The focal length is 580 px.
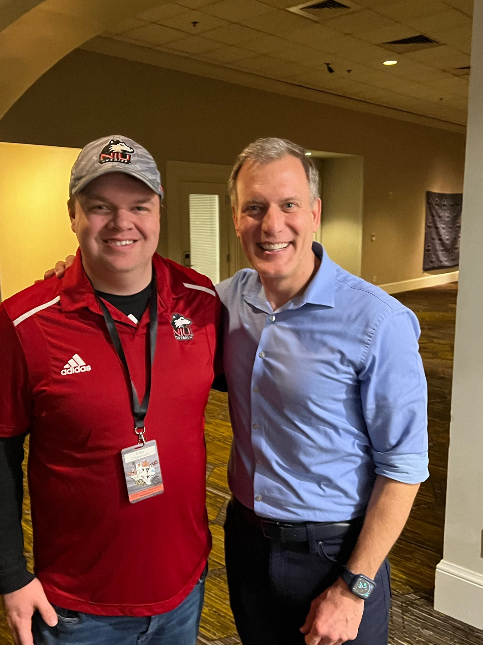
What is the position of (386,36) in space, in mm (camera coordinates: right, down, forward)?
(1504, -2966, 6125)

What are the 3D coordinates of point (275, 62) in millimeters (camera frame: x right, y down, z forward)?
(405, -3128, 7057)

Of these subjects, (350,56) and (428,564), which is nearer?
(428,564)

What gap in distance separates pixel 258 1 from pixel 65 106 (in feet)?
7.40

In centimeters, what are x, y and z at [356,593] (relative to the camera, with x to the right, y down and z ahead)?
(23, 54, 117)

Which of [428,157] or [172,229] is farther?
[428,157]

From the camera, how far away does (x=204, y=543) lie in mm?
1349

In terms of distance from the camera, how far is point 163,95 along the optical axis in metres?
6.92

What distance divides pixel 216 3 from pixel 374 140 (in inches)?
247

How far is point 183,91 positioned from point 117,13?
3305 mm

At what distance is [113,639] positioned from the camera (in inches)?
47.8

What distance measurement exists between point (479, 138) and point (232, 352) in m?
1.34

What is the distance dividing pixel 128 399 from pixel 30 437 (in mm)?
226

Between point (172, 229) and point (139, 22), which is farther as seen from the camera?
point (172, 229)

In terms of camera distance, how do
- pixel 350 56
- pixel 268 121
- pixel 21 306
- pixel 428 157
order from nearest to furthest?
1. pixel 21 306
2. pixel 350 56
3. pixel 268 121
4. pixel 428 157

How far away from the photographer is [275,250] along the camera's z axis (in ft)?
4.02

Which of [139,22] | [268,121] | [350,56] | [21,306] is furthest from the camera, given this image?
[268,121]

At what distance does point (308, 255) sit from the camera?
1272mm

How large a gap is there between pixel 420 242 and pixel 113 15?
9.55 metres

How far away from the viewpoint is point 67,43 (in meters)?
4.41

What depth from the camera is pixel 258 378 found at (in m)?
1.27

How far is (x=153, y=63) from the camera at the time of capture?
6700 millimetres

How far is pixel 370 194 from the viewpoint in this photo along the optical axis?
1072 cm
